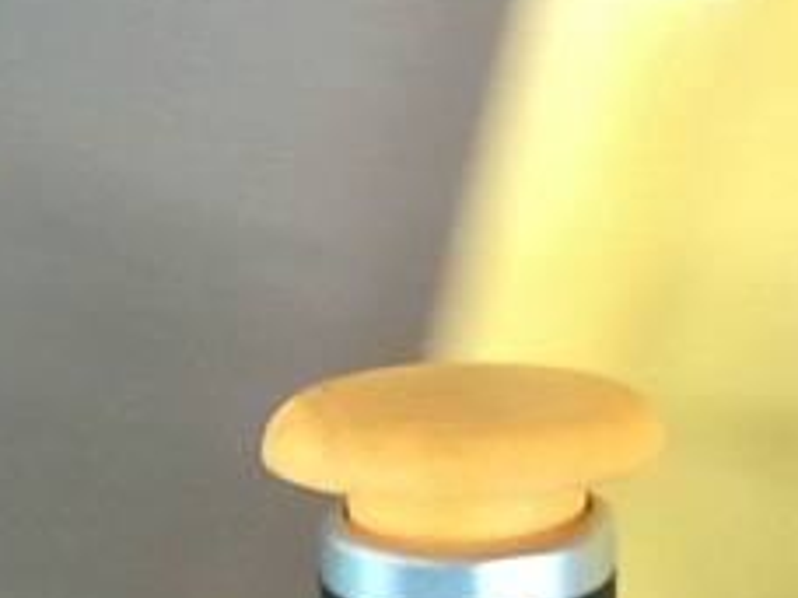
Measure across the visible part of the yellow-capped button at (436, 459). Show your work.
Real span ~ 3.8 cm
Opposite edges: (264, 459), (649, 459)
Apparent span = 649 - 264 = 385 px
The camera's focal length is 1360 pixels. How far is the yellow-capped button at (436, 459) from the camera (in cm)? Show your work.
Depth = focal length * real span / apparent span = 1360 * 3.8 / 385 = 13.4 cm
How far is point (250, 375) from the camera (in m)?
0.232
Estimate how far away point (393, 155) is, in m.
0.223
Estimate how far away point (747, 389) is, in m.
0.224
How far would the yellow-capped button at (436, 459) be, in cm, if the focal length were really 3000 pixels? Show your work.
Depth = focal length * real span / apparent span = 3000 * 3.8 / 385 = 29.6 cm
